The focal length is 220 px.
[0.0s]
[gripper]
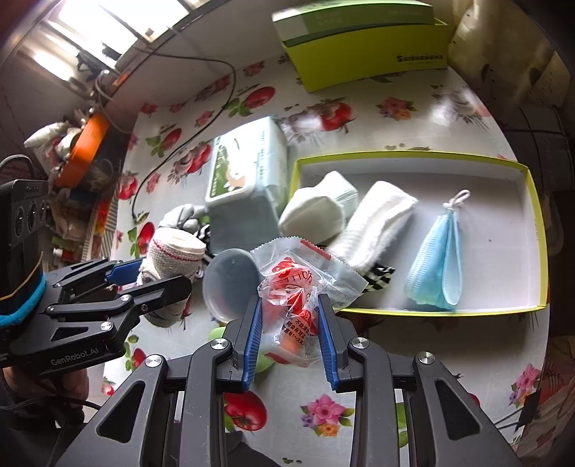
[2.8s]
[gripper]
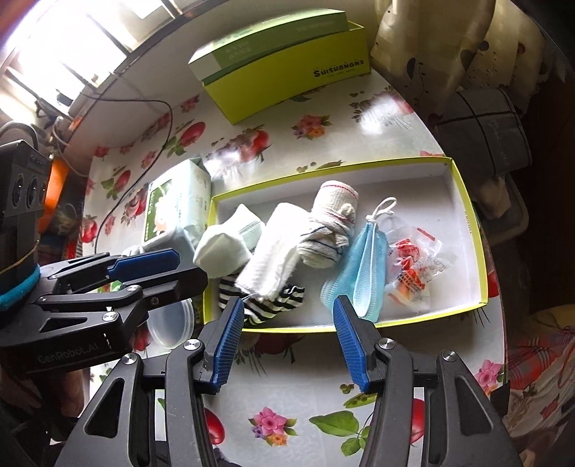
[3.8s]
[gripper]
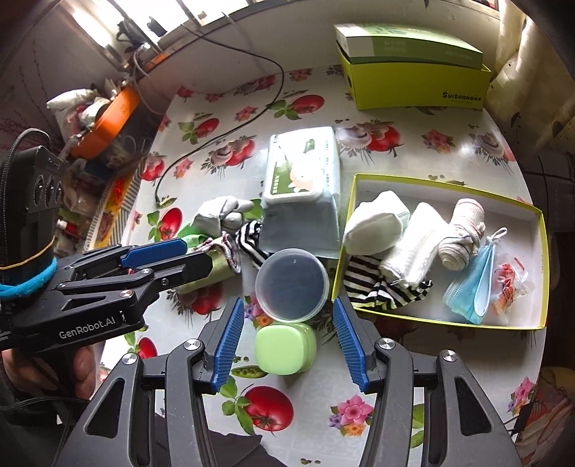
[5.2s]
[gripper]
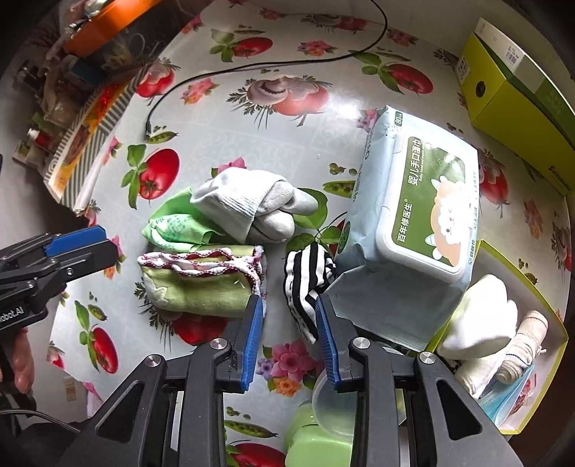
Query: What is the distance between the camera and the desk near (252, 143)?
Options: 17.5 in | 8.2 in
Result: 8.2 in
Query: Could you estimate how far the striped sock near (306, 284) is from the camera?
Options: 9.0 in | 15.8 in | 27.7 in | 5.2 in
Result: 5.2 in
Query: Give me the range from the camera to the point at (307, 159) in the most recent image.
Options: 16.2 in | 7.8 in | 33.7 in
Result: 7.8 in
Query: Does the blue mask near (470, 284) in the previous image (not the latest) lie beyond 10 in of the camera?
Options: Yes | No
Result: No
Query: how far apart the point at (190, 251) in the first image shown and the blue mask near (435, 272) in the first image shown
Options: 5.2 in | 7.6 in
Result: 7.6 in
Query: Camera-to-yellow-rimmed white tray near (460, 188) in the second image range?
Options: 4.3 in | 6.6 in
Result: 6.6 in
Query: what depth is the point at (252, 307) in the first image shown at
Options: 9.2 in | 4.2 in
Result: 4.2 in
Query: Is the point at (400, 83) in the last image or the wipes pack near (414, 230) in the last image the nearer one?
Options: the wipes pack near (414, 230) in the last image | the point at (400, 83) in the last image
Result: the wipes pack near (414, 230) in the last image
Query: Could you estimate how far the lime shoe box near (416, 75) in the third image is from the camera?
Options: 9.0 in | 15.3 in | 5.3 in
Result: 9.0 in
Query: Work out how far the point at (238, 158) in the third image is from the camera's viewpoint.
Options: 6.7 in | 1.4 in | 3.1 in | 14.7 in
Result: 14.7 in
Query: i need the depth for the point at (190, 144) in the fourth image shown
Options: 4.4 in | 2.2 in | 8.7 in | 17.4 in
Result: 8.7 in
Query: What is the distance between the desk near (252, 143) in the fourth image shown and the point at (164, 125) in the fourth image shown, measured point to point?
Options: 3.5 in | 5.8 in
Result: 5.8 in
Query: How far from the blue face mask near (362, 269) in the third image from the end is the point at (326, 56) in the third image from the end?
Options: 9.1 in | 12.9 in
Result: 12.9 in
